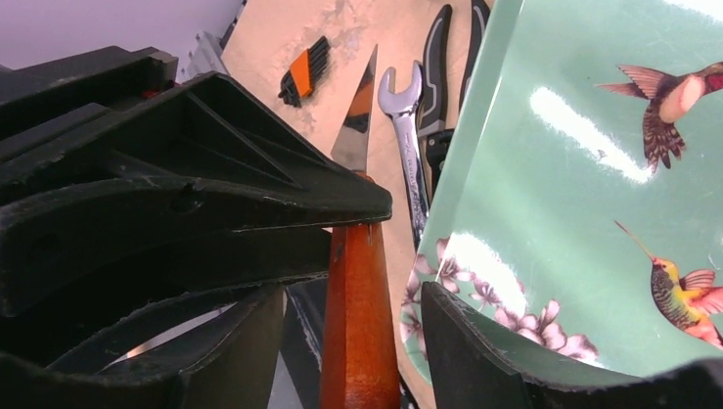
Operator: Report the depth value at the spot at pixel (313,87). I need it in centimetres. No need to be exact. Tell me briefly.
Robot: About 44 cm from the camera.
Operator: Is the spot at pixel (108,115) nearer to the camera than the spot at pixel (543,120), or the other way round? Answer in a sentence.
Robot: The closer one is the spot at pixel (108,115).
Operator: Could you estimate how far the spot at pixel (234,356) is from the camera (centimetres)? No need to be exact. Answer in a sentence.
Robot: The spot at pixel (234,356) sits about 9 cm away.
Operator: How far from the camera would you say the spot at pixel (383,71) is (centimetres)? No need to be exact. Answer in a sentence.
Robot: I'd estimate 38 cm.
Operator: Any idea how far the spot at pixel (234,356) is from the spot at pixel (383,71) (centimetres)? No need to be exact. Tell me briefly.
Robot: About 33 cm.
